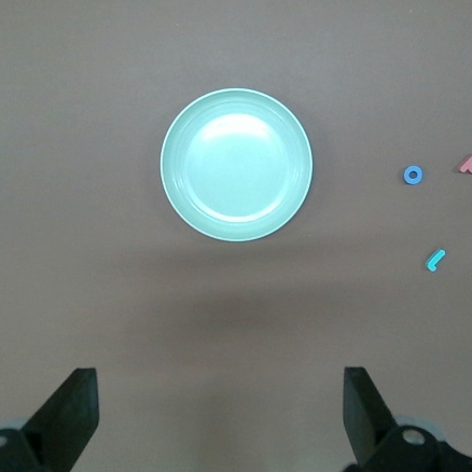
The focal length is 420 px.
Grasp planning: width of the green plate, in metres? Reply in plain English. The width across the green plate works out to 0.198 meters.
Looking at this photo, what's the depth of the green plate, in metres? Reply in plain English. Looking through the camera, the green plate is about 0.562 meters away.
